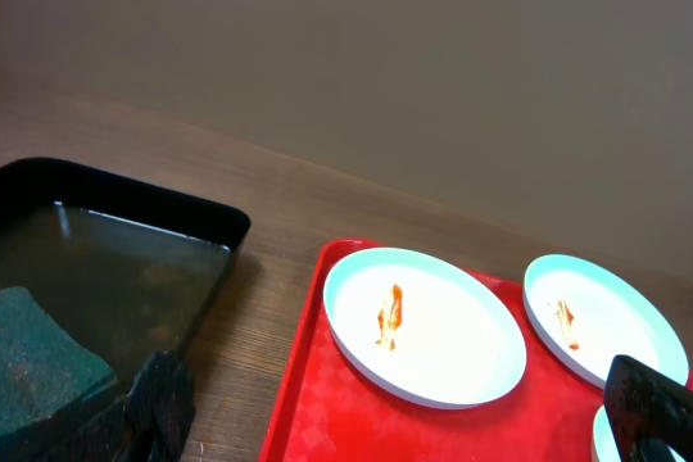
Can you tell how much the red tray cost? I can't tell the red tray's price from this photo.
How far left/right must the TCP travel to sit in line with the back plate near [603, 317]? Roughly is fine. 23 cm right.
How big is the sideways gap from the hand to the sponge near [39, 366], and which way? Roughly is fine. 19 cm left.
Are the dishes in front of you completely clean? No, they have stains.
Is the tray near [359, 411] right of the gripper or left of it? Left.
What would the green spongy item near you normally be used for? Scrubbing and wiping dishes.
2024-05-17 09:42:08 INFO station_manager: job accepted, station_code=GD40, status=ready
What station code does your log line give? The station code in the log line is GD40.
